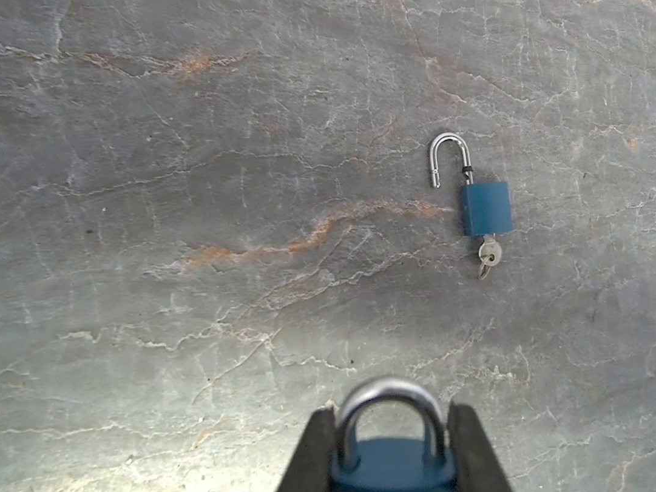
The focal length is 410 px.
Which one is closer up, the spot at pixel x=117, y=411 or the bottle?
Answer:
I can't answer that: there isn't a bottle in the photo.
Point to the tabletop.
Answer:
x=109, y=159
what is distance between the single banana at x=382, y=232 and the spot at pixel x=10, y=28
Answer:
I don't see any single banana in this image.
How far into the scene is the loose blue metal padlock, counting from the camera?
Answer:
Roughly 27.8 cm from the viewpoint.
